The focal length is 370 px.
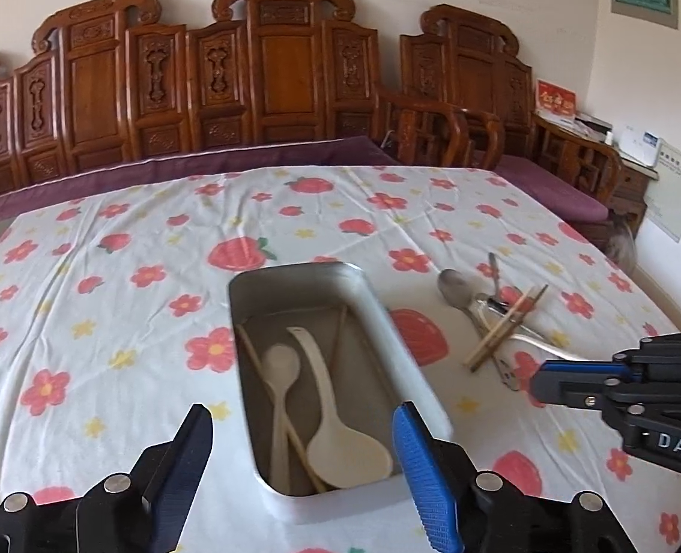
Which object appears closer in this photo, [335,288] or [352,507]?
[352,507]

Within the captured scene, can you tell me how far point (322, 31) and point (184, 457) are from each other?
4.673 feet

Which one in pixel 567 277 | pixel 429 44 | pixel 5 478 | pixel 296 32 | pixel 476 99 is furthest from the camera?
pixel 476 99

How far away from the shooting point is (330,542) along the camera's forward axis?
7.30 inches

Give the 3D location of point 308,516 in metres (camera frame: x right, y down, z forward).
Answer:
(-0.016, 0.139, 0.183)

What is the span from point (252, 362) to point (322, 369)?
6.7cm

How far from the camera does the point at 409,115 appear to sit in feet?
3.507

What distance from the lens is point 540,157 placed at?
1.481 metres

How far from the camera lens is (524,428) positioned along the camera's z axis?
26.7 cm

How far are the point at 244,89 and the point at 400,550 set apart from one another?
1330 mm

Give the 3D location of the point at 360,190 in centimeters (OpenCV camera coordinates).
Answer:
(3.6, -15.2, 63.7)

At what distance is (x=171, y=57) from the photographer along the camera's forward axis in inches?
40.53

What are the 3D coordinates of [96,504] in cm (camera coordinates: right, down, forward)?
(-5.0, 4.6, 5.3)

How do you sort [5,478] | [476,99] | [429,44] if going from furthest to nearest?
[476,99]
[429,44]
[5,478]

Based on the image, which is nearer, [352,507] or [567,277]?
[352,507]

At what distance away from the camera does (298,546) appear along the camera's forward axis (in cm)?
18.1

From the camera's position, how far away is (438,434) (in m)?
0.217

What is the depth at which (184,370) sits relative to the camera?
0.944 ft

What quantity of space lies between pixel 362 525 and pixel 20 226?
0.732m

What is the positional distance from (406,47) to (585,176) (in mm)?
881

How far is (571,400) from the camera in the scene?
0.485ft

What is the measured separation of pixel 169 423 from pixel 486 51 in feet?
5.712
